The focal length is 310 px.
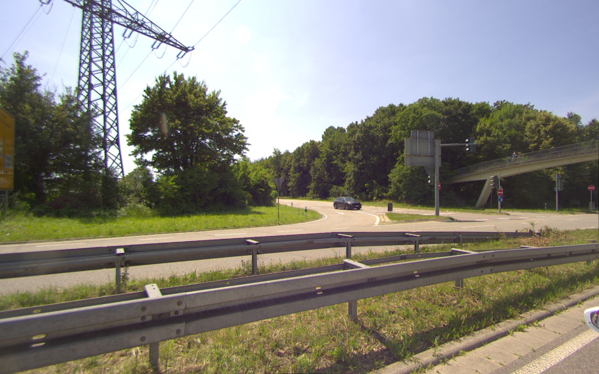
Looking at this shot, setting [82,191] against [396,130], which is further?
[396,130]

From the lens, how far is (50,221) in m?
13.7

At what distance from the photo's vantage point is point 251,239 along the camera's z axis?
10.7 meters

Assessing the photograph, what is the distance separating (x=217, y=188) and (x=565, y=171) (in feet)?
182

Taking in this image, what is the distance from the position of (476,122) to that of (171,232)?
54700 mm

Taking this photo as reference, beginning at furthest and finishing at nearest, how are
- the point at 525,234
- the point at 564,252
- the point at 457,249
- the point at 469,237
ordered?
the point at 525,234 > the point at 469,237 > the point at 457,249 > the point at 564,252

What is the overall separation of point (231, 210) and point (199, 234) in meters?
10.9

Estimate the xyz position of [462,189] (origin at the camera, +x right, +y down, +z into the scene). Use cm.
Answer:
(2983, -1, 5701)

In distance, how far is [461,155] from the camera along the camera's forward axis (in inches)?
2240

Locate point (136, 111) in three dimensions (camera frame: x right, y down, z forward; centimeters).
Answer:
(-1445, -652, 2682)

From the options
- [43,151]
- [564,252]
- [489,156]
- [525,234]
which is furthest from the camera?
[489,156]

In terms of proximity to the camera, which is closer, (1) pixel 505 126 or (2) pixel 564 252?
(2) pixel 564 252

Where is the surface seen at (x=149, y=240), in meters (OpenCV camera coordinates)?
(-5.38, 1.72, 10.84)

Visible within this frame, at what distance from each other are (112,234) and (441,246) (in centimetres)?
1258

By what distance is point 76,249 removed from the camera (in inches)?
350

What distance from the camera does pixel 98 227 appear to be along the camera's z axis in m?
13.3

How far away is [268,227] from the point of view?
1525 centimetres

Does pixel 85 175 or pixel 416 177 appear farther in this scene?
pixel 416 177

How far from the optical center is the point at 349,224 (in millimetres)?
16891

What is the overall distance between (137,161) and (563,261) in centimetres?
3072

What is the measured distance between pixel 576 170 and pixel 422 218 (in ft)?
148

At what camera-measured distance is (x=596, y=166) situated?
56644 mm

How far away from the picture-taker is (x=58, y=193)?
18.6m
